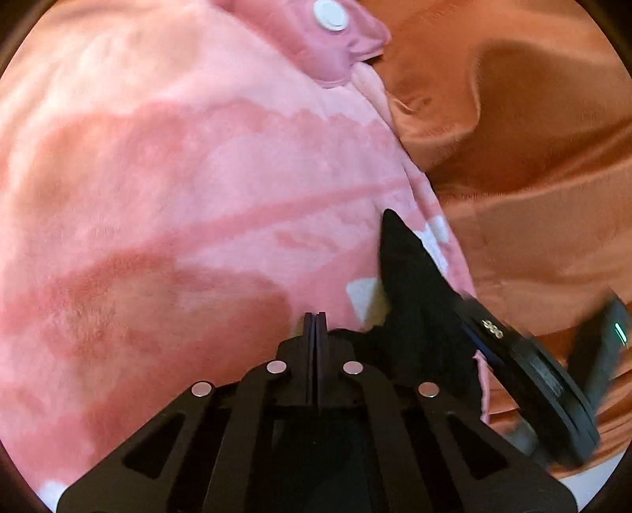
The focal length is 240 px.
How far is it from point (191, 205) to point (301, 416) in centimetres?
8.9

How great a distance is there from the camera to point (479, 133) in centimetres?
24.1

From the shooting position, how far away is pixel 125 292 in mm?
63

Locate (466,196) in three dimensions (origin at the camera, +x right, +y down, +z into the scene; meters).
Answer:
(0.210, -0.084, 0.281)

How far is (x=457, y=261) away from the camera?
319mm

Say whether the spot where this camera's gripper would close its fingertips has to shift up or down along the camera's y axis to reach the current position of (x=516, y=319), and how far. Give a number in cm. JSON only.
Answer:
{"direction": "down", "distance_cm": 7.3}

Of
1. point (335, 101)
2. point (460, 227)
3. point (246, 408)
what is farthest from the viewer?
point (460, 227)

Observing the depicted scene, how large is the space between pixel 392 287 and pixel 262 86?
7.24 inches

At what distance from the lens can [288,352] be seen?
9.1cm

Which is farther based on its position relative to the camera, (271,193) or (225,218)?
(271,193)

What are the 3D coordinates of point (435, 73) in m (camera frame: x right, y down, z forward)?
(0.148, -0.225, 0.205)

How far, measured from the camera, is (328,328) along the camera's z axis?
12.7cm

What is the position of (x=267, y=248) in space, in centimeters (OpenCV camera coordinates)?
(-2.2, -0.4, 11.3)

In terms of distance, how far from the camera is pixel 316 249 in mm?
137

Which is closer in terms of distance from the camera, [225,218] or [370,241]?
[225,218]

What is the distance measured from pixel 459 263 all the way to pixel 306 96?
0.31 m

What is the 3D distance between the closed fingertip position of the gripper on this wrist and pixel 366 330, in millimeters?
41

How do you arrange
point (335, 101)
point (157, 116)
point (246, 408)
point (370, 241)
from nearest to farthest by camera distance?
point (246, 408) < point (157, 116) < point (370, 241) < point (335, 101)

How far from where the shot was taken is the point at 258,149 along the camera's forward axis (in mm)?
126

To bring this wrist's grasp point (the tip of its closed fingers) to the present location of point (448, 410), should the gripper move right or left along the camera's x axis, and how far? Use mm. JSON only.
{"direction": "right", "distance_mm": 40}

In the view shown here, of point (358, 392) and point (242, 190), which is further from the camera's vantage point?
point (242, 190)

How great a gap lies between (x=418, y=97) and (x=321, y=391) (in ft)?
1.06

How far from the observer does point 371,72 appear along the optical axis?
0.773ft

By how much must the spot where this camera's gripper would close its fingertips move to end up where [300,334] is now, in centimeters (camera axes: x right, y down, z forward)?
(-0.7, 0.2, -1.8)

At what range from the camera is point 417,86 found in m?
0.23

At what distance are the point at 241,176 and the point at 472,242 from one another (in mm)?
323

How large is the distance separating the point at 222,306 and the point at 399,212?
21.3cm
